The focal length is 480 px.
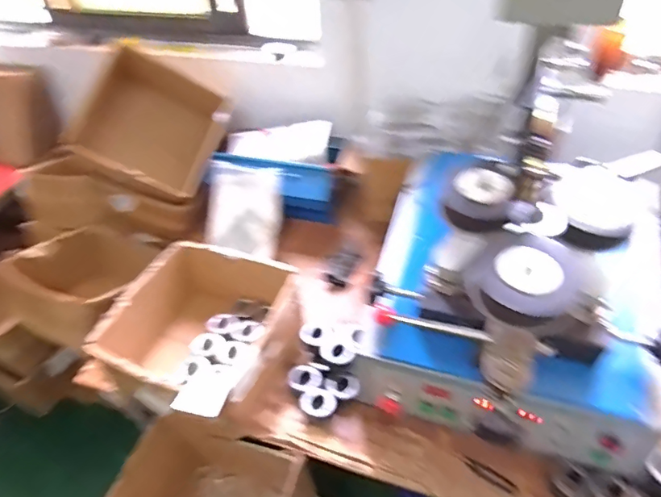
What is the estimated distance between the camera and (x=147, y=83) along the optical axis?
127.3 cm

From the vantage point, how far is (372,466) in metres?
0.88

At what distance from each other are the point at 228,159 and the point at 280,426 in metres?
0.71

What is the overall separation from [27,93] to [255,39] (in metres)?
0.94

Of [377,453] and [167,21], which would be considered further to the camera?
[167,21]

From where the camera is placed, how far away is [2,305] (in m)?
1.42

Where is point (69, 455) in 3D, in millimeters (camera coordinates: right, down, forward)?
(-918, 728, 1686)

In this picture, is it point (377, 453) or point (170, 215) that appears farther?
point (170, 215)

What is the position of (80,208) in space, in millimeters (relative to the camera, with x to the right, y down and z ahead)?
(-934, -149, 1787)

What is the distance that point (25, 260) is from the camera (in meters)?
1.33

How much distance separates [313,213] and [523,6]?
93.3 cm

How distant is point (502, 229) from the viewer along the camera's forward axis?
704 millimetres

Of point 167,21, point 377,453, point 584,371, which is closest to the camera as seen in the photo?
point 584,371

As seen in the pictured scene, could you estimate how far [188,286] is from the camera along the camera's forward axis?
1.11 meters

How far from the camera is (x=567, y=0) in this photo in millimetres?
445

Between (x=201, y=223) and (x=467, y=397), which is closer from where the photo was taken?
(x=467, y=397)

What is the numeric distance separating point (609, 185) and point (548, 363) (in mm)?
416

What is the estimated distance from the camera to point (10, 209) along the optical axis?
5.341 feet

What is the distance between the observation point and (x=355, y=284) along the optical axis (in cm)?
120.0

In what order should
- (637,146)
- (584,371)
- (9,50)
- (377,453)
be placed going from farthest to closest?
(9,50) → (637,146) → (377,453) → (584,371)

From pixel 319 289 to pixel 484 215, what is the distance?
56.6cm

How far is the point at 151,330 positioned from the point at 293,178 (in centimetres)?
52.1

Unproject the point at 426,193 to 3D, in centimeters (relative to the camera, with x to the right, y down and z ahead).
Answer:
(20.8, -11.9, 103.5)
